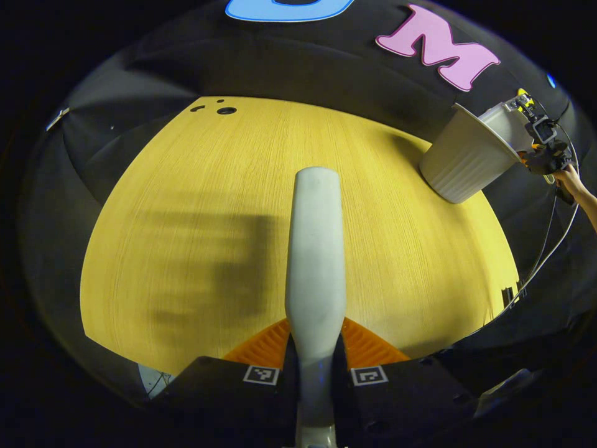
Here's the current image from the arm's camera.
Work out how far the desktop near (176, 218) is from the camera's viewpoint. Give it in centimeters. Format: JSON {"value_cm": 26}
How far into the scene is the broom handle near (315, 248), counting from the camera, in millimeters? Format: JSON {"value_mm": 115}
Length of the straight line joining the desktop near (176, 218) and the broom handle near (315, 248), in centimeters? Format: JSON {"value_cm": 24}
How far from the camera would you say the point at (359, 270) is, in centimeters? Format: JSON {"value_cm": 27}
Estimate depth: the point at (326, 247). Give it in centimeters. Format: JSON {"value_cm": 12}
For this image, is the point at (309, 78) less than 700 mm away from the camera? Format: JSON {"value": true}
